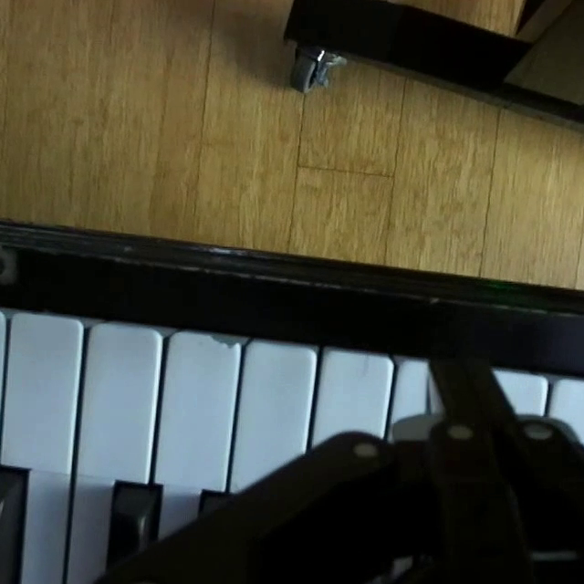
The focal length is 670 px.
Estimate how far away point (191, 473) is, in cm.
20.7
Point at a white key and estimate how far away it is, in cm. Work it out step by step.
Position in the image: (274, 402)
Edges: (238, 415), (309, 424)
Size in pixels = sqrt((309 - 238)**2 + (424 - 415)**2) = 72 px
True size ~ 2.2 cm
Distance from the camera = focal length * true size / size in pixels = 670 * 2.2 / 72 = 20.5 cm
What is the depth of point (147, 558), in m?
0.09
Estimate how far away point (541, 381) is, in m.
0.20
